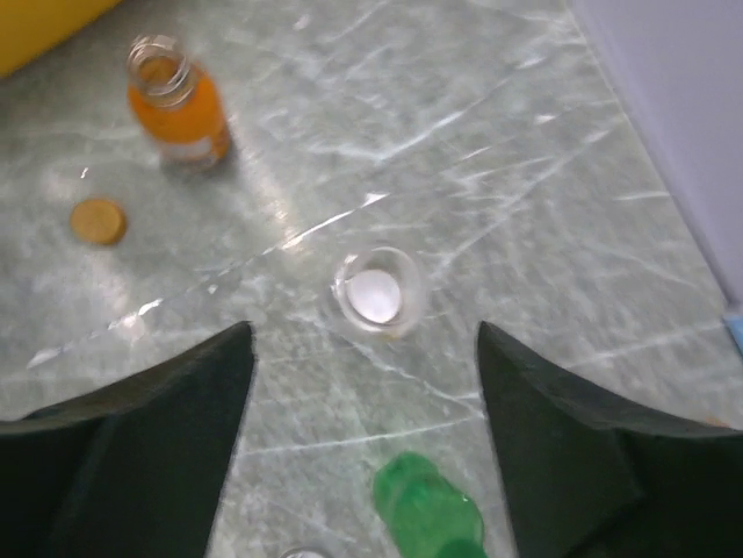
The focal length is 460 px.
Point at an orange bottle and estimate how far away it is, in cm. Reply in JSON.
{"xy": [174, 95], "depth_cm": 29.5}
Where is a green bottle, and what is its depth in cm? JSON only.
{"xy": [434, 522], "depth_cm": 29.2}
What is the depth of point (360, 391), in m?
0.40
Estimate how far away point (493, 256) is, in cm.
43.3
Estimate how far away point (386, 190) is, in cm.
42.1
